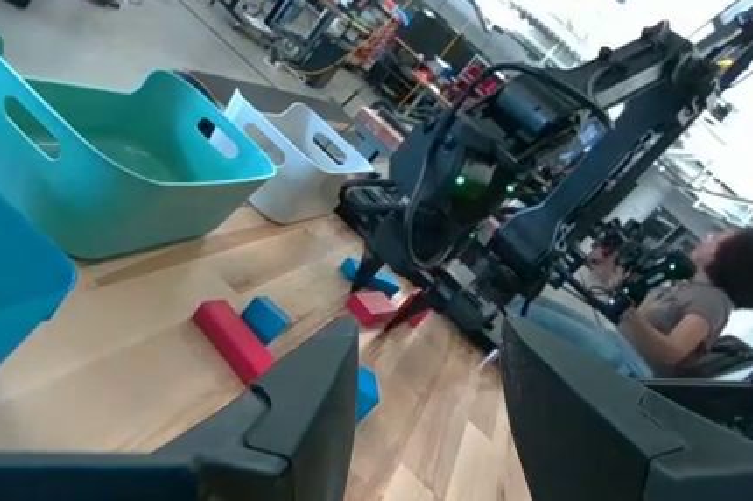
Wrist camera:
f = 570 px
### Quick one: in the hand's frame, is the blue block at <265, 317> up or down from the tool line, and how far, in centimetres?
13.4 down

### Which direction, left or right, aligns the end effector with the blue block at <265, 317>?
left

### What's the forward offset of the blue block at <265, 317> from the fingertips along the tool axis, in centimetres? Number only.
27.4

